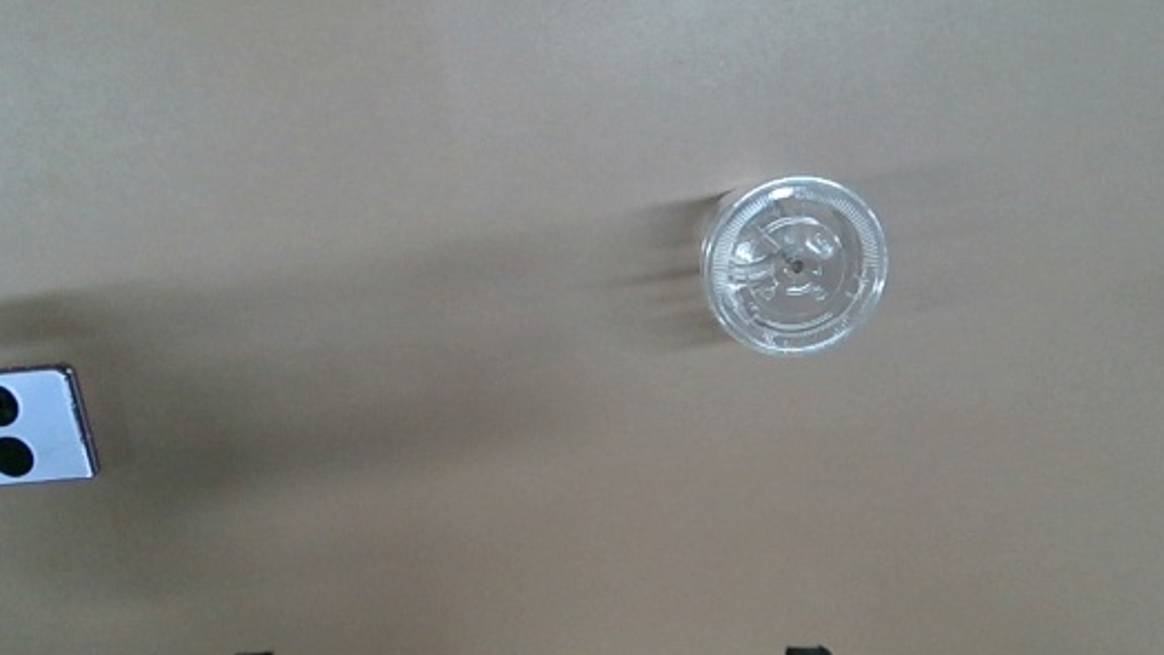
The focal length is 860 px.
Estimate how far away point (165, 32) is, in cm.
55.5
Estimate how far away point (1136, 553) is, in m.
0.661
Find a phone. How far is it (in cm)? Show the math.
Pixel: (29, 427)
Edge pixels: (16, 370), (43, 482)
Span in the image = √((43 - 16)² + (482 - 370)²) = 115 px
Real span ≈ 8.5 cm
Depth = focal length × real span / span in the image = 860 × 8.5 / 115 = 63.6 cm
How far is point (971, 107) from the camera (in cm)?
56.9
